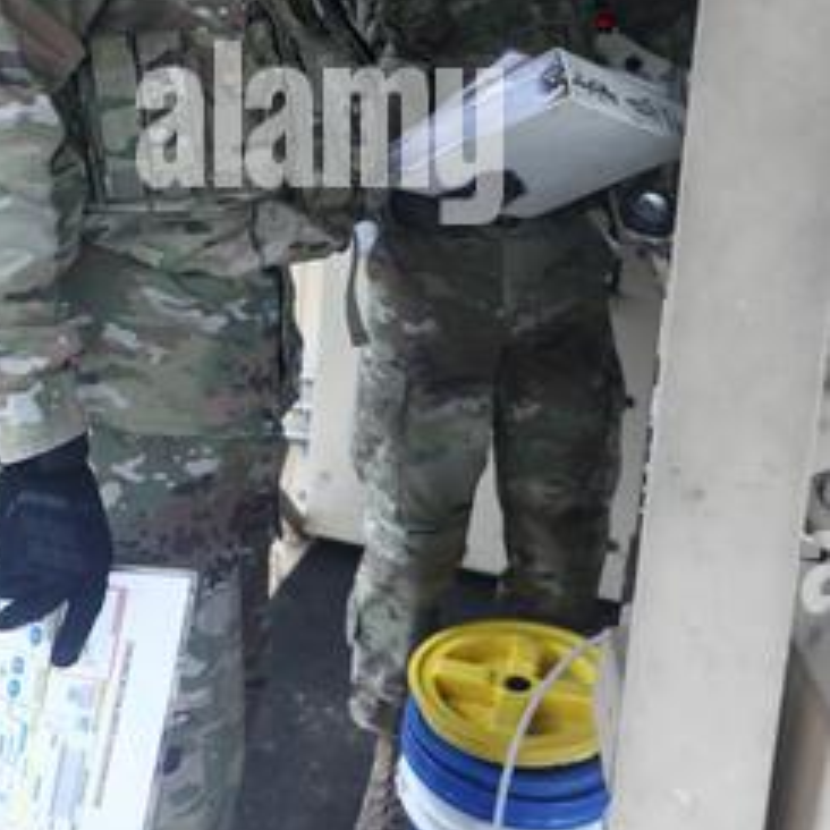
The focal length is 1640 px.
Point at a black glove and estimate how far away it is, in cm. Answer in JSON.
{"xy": [49, 545], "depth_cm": 166.3}
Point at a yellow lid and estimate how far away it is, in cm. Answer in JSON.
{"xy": [501, 692], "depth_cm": 219.1}
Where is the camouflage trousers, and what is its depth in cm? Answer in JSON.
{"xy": [216, 658], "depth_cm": 187.0}
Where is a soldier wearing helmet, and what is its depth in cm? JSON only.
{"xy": [59, 124], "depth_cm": 164.9}
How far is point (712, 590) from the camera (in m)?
1.289
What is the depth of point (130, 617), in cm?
171.2
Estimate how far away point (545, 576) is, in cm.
265.2
